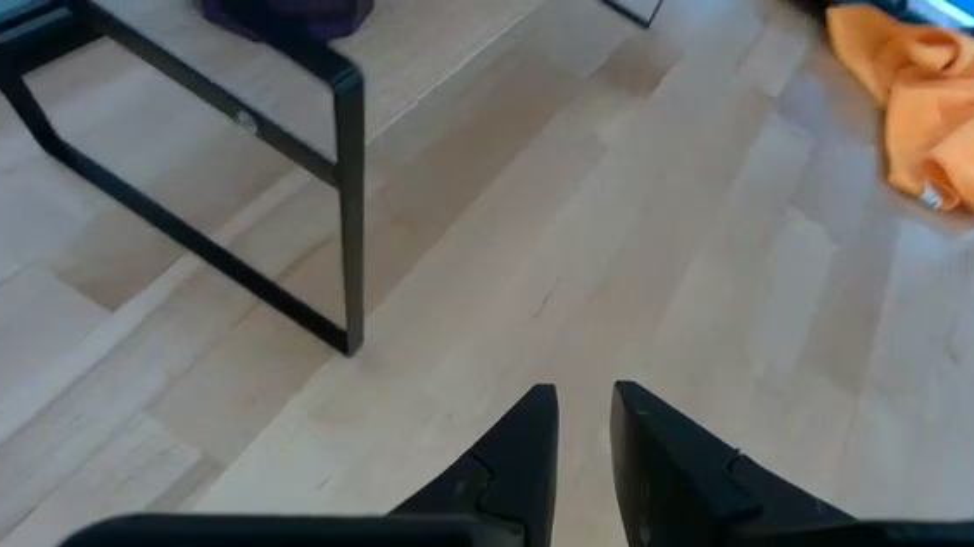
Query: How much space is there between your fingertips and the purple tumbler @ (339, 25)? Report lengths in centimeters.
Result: 16.2
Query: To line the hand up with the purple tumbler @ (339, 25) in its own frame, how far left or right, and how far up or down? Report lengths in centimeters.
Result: left by 7.7 / up by 8.4
